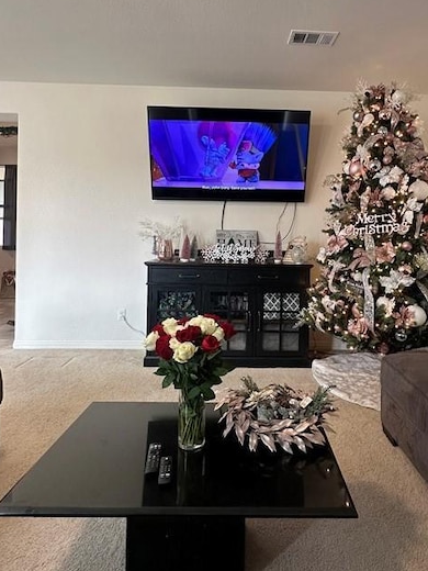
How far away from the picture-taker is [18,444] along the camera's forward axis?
8.21 feet

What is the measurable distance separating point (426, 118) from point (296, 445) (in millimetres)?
3759

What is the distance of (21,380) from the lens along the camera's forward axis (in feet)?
11.4

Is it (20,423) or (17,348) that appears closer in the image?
(20,423)

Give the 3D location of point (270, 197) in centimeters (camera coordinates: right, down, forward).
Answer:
(56, -87, 397)

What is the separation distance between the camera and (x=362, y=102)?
2991mm

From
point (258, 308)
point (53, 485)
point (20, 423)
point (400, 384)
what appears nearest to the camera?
point (53, 485)

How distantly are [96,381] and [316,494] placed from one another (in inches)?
95.9

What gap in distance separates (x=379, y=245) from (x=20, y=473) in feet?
8.34

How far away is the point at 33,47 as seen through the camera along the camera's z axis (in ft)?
10.7

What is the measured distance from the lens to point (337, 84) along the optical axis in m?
3.66

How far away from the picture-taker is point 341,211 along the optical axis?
3186mm

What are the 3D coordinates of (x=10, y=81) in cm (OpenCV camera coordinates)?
(-195, -198, 405)

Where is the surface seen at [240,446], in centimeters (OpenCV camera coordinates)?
(11, 57, 159)

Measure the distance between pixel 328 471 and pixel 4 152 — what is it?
7.67 meters

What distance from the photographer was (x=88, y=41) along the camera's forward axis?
3.07 m

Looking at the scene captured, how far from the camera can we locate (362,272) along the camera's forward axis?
120 inches

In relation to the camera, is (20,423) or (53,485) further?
(20,423)

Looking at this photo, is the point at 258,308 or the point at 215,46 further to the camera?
the point at 258,308

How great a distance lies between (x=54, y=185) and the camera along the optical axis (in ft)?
13.7

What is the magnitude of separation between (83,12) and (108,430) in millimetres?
2554

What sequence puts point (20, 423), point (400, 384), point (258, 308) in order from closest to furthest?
point (400, 384) → point (20, 423) → point (258, 308)

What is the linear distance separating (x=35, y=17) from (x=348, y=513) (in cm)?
328
